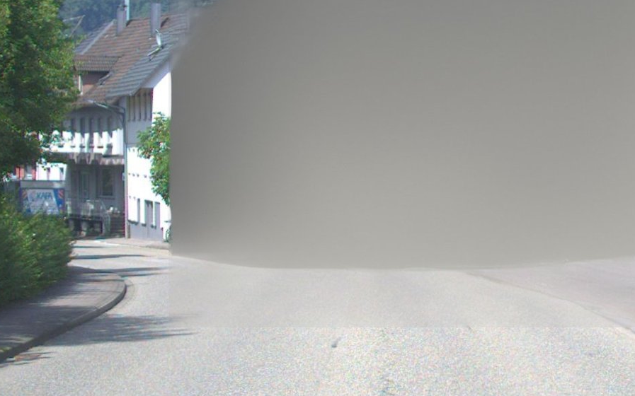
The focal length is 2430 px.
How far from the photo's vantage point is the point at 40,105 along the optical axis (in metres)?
54.7

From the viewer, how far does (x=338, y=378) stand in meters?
21.1

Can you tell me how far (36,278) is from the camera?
35.6 metres

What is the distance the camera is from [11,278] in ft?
109

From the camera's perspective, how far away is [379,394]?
19.7 meters

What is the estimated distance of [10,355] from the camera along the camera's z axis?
82.6 ft
